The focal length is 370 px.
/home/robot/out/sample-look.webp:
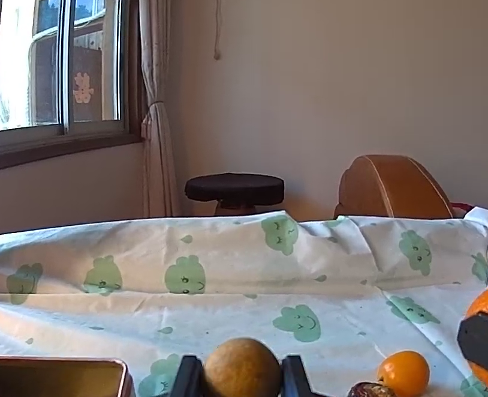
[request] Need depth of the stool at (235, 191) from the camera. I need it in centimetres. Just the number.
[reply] 207
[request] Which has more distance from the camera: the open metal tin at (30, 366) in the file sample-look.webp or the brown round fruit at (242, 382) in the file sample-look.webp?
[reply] open metal tin
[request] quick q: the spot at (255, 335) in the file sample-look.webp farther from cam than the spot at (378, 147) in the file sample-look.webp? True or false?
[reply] false
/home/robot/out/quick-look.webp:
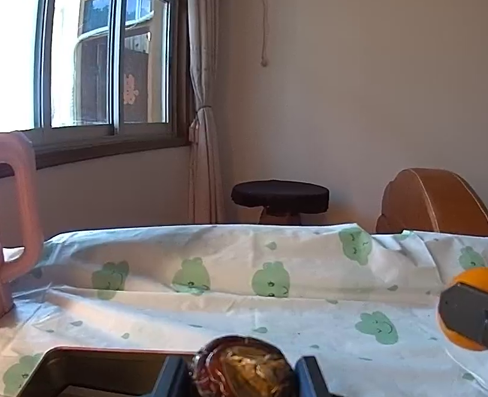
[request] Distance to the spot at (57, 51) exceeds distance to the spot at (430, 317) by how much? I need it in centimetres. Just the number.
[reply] 104
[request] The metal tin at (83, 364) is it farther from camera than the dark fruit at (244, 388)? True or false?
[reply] true
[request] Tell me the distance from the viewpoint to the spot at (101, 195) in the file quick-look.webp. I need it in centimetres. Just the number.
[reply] 162
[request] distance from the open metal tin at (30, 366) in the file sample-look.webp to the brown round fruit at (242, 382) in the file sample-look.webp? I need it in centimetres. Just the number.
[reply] 17
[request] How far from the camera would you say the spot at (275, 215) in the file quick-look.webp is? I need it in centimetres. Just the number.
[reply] 218
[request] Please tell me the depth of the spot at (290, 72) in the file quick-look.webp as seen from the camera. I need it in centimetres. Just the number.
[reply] 250
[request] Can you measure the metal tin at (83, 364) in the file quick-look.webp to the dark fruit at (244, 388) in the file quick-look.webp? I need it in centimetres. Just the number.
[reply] 18
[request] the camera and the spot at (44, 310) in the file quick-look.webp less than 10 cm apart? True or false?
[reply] false
